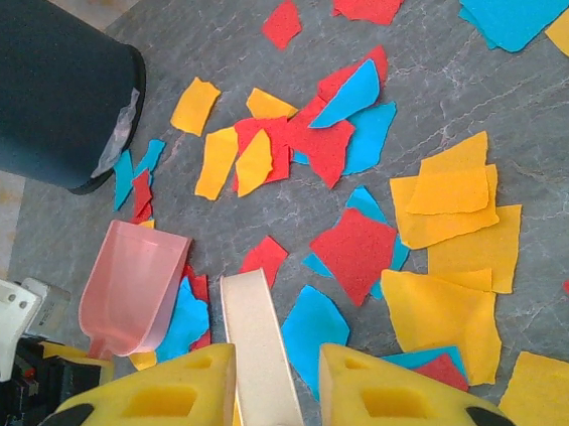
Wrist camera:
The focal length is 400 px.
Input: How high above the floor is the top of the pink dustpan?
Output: Measured up from the floor, the highest point of the pink dustpan is at 32mm.
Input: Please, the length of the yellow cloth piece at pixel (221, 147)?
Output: The object referred to as the yellow cloth piece at pixel (221, 147) is roughly 75mm long.
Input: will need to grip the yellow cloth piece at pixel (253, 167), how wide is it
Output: Edge to edge, the yellow cloth piece at pixel (253, 167) spans 50mm.
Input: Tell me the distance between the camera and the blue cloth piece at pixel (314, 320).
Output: The blue cloth piece at pixel (314, 320) lies at roughly 286mm from the camera.
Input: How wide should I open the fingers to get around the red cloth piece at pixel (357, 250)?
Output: A grasp on the red cloth piece at pixel (357, 250) requires a jaw opening of about 52mm.
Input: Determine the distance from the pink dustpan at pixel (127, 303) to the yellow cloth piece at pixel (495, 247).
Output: In the real scene, the pink dustpan at pixel (127, 303) and the yellow cloth piece at pixel (495, 247) are separated by 367mm, point to point.
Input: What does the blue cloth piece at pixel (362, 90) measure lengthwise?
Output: A ruler laid along the blue cloth piece at pixel (362, 90) would read about 55mm.
